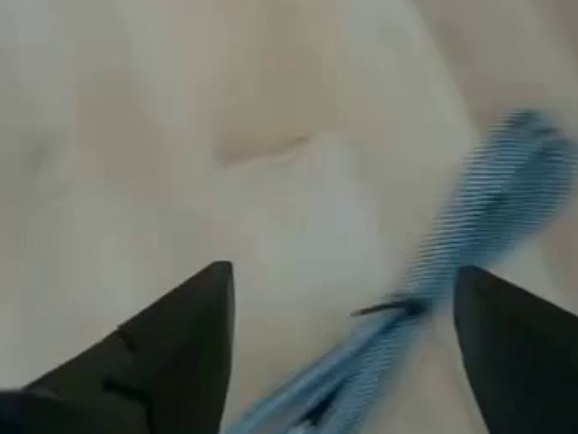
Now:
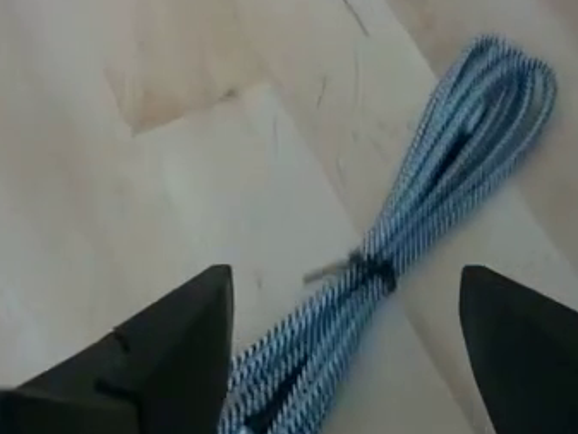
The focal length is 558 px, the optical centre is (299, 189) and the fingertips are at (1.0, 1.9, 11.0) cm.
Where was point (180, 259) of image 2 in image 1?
[251, 287]
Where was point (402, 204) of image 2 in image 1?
[435, 254]
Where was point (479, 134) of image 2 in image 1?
[509, 198]
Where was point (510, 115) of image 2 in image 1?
[538, 184]
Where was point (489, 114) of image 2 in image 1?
[521, 181]
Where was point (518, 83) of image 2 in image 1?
[549, 156]
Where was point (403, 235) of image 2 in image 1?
[436, 281]
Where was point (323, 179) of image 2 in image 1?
[373, 225]
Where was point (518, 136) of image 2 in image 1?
[544, 202]
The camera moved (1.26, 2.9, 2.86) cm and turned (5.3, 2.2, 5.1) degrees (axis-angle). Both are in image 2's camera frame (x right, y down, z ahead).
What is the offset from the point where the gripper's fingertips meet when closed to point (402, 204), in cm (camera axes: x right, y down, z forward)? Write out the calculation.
In image 1: (435, 254)
Lens distortion: small
Corrected for the turn = (435, 254) rotated by (-5.3, -2.2, -5.1) degrees = (422, 295)
Disparity in y = 295 - 204 = 91 px
Pixels from centre = 295 - 189 = 106 px
Depth = (focal length * move down - pixels from centre * move ahead) / disparity = (558 * 2.9 - 106 * 2.86) / 91 = (1618.2 - 303.16) / 91 = 1315.04 / 91 = 14.5 cm
Right of the camera = (x - centre x) * depth / focal length = (402 - 299) * 14.5 / 558 = 2.7 cm
Down from the camera = (y - centre y) * depth / focal length = (204 - 189) * 14.5 / 558 = 0.4 cm
Offset = (right, down, depth) - fingertips = (2.7, 0.4, 14.5) - (1.0, 1.9, 11.0) = (1.7, -1.5, 3.5) cm
Between the fingers? no
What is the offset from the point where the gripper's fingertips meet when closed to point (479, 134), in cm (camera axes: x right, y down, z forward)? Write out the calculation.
In image 1: (509, 198)
Lens distortion: small
Corrected for the turn = (509, 198) rotated by (-5.3, -2.2, -5.1) degrees = (488, 232)
Disparity in y = 232 - 134 = 98 px
Pixels from centre = 232 - 189 = 43 px
Depth = (focal length * move down - pixels from centre * move ahead) / disparity = (558 * 2.9 - 43 * 2.86) / 98 = (1618.2 - 122.98) / 98 = 1495.22 / 98 = 15.3 cm
Right of the camera = (x - centre x) * depth / focal length = (479 - 299) * 15.3 / 558 = 4.9 cm
Down from the camera = (y - centre y) * depth / focal length = (134 - 189) * 15.3 / 558 = -1.5 cm
Offset = (right, down, depth) - fingertips = (4.9, -1.5, 15.3) - (1.0, 1.9, 11.0) = (3.9, -3.4, 4.3) cm
Between the fingers? no
